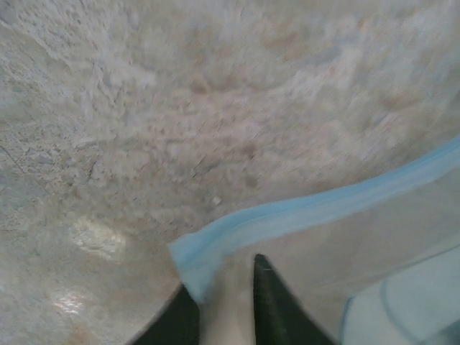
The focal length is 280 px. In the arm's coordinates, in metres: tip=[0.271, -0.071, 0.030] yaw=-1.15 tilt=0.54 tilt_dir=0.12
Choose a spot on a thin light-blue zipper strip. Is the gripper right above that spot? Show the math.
Thin light-blue zipper strip: pixel (198, 253)
Where the gripper would land: (222, 253)
Offset right in the image ≈ -0.011 m
Offset up in the image ≈ 0.000 m
Image right, in the arm's axes = (cos(yaw), sin(yaw)) = (cos(-1.15), sin(-1.15)) = (0.408, -0.913)
Image up, in the arm's axes = (-sin(yaw), cos(yaw)) = (0.913, 0.408)
Move = offset right × image right + offset up × image up = -0.011 × (0.408, -0.913) + 0.000 × (0.913, 0.408) = (-0.004, 0.010) m
Goal = tip + move = (0.271, -0.071) + (-0.004, 0.010) = (0.267, -0.061) m
Distance to move = √((-0.004)² + 0.010²) = 0.011 m
Lined up (within 0.02 m)? 0.011 < 0.02, so yes
